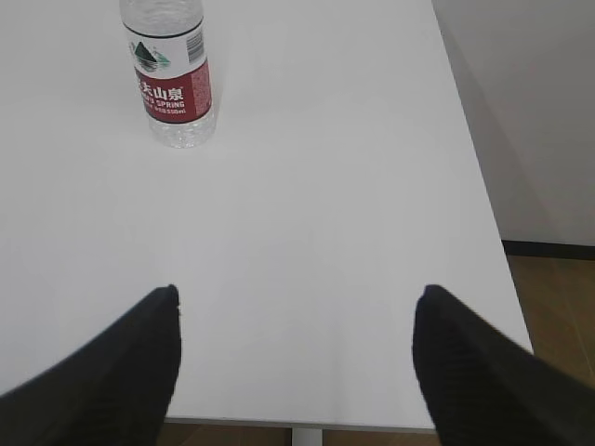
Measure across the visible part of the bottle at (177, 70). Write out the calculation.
Actual size ≈ 6.1 cm
Endpoints: (137, 75), (209, 67)
Size in pixels = √((209 − 137)² + (75 − 67)²) = 72 px
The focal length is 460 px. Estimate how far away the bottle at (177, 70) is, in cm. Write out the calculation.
Distance = focal length × actual size / size in pixels = 460 × 6.1 / 72 = 39.0 cm
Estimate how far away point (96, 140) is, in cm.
44.7
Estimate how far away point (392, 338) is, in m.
0.345
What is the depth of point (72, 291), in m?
0.352
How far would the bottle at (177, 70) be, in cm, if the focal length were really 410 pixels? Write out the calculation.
Distance = focal length × actual size / size in pixels = 410 × 6.1 / 72 = 34.7 cm
